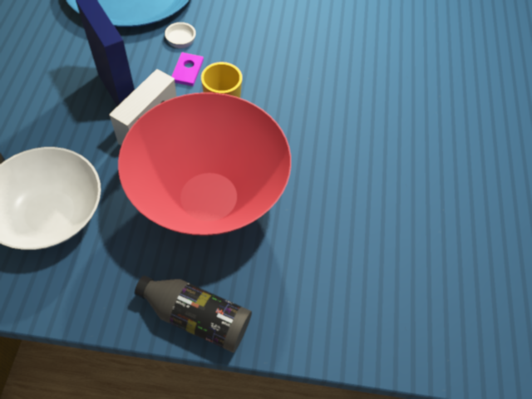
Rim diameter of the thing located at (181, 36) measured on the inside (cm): 5.3
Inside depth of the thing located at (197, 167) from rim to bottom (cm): 10.9
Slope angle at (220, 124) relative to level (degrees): 55
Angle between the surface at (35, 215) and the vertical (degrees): 90
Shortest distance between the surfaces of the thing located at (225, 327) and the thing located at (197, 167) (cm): 6.5
